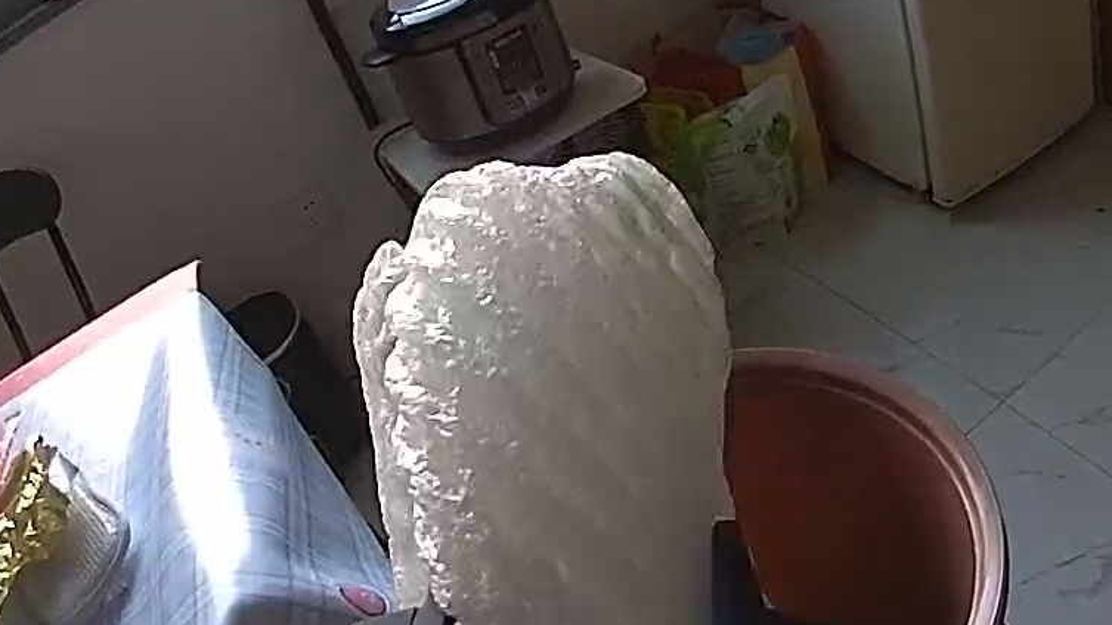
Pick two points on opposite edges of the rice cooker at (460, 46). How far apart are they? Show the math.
Physical size ≈ 28.6 cm
Opposite edges: (369, 67), (559, 25)
Size in the image = √((559 − 369)² + (67 − 25)²) = 195 px
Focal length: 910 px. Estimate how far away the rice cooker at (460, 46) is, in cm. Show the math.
Distance from the camera = focal length × physical size / size in the image = 910 × 28.6 / 195 = 133.5 cm
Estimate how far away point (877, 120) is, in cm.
158.0
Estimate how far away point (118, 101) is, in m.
1.36
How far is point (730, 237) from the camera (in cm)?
166.3
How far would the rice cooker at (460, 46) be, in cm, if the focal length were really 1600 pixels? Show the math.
Distance from the camera = focal length × physical size / size in the image = 1600 × 28.6 / 195 = 234.7 cm
